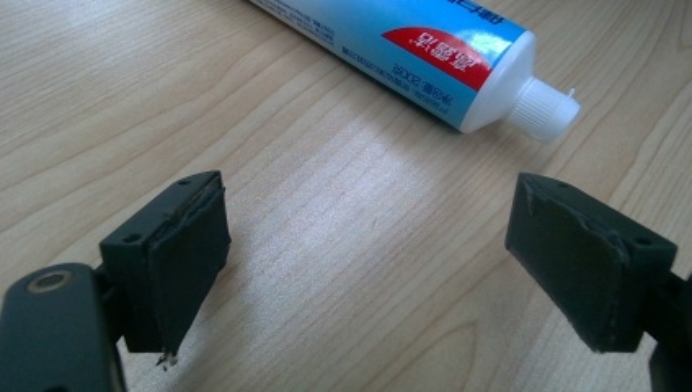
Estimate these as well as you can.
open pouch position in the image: can't see any open pouch
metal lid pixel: metal lid not found
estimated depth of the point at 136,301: 64 mm
